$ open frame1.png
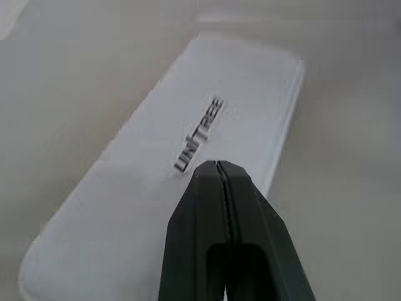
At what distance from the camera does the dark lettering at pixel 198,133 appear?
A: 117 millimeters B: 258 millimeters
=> A: 117 millimeters
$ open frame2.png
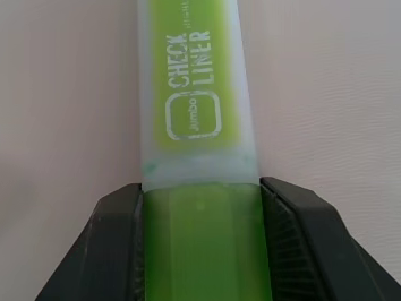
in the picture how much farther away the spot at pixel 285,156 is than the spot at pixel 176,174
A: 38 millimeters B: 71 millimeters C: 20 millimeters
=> C: 20 millimeters
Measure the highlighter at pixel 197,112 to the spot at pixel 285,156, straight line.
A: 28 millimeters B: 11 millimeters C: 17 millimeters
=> A: 28 millimeters
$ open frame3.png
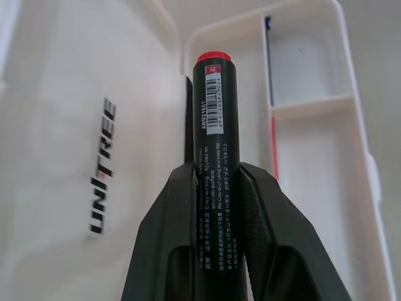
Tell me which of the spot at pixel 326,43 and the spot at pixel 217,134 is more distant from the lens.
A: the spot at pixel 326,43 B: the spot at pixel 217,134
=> A: the spot at pixel 326,43
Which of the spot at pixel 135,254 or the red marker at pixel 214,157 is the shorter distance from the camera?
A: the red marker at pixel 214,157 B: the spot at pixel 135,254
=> B: the spot at pixel 135,254
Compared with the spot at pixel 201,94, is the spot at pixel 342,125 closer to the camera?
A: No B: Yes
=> A: No
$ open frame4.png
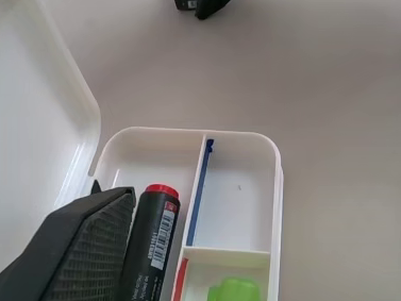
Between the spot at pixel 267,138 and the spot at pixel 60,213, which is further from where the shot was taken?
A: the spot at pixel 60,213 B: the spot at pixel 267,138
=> B: the spot at pixel 267,138
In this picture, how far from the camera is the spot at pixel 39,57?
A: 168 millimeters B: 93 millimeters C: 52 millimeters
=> A: 168 millimeters
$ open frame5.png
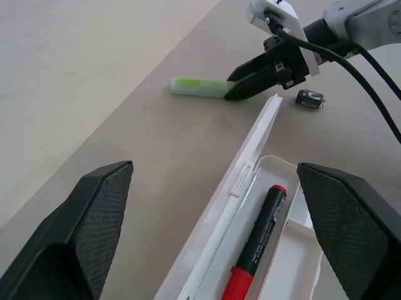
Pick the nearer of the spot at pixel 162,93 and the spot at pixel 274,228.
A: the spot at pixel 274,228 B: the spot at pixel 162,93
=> A: the spot at pixel 274,228
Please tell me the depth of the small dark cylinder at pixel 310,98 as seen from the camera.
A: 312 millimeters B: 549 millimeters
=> A: 312 millimeters
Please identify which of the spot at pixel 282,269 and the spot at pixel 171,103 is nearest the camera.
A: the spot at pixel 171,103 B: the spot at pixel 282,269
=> B: the spot at pixel 282,269
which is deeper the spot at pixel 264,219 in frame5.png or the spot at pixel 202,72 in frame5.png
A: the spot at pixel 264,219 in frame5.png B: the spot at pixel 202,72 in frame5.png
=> B: the spot at pixel 202,72 in frame5.png
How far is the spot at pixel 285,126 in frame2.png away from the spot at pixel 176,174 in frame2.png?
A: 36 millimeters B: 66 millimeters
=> A: 36 millimeters
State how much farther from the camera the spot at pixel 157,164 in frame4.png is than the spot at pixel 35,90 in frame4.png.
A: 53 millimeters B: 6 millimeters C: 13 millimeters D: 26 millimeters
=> A: 53 millimeters
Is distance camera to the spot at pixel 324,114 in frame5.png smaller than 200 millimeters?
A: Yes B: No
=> B: No
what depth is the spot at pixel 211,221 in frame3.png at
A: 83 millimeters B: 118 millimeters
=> A: 83 millimeters
